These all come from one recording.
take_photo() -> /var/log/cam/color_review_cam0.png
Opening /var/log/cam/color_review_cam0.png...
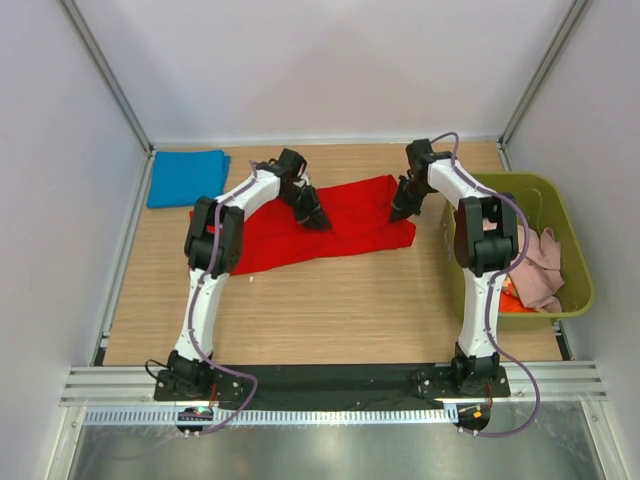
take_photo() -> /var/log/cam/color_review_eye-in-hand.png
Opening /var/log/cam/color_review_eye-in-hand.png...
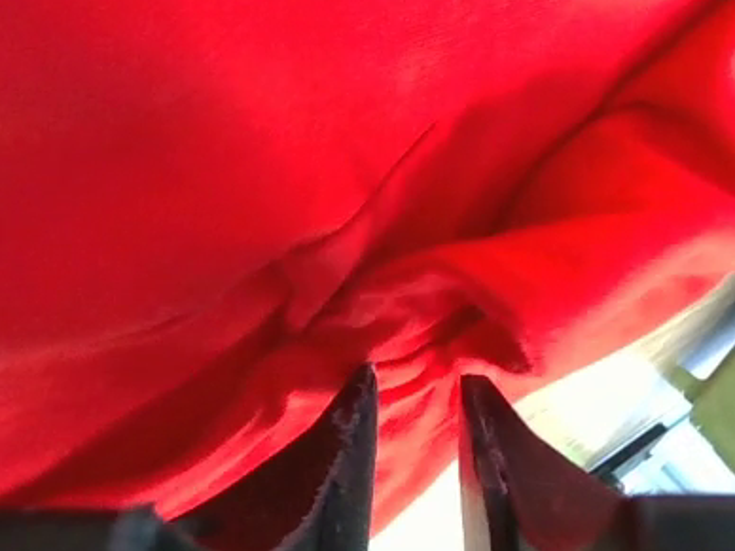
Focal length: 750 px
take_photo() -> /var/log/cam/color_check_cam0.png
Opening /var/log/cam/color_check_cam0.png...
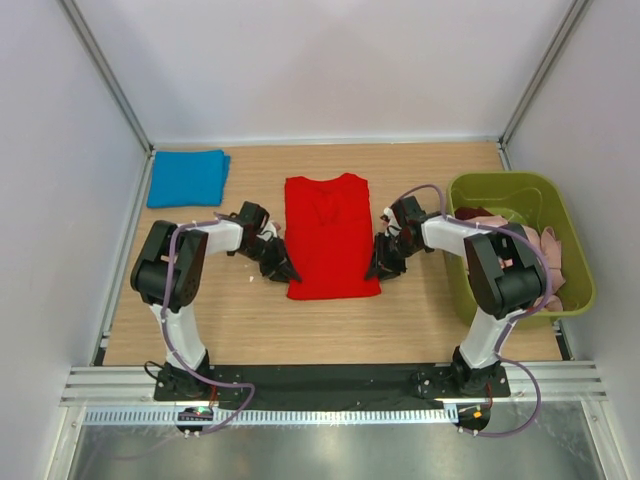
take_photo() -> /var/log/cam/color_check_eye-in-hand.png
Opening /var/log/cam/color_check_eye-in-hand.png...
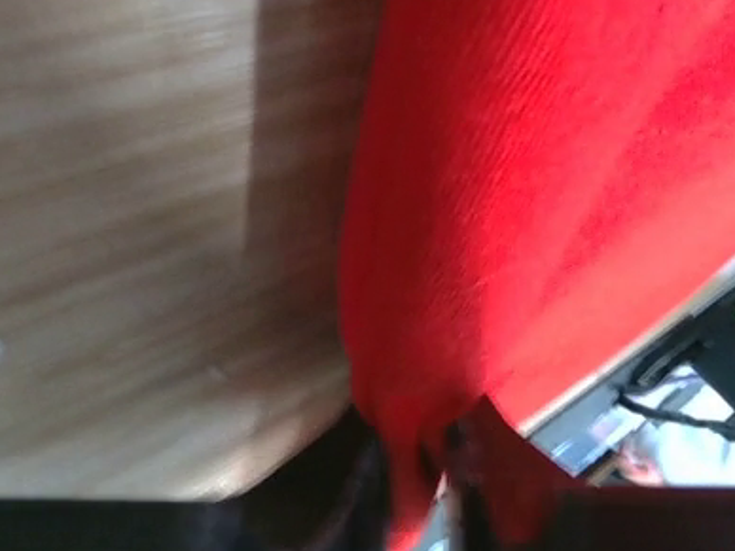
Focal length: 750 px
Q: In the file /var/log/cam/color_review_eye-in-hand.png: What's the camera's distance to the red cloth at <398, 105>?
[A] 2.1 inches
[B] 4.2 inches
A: B
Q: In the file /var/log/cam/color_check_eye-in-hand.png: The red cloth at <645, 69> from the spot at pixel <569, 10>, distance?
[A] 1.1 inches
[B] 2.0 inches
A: A
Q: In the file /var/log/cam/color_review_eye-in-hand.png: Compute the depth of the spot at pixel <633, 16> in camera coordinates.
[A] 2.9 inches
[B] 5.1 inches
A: B
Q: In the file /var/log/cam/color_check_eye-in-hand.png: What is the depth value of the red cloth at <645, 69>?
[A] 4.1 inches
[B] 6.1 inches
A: A
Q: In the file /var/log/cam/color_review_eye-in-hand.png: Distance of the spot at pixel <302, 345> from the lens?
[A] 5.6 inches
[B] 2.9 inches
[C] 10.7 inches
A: A
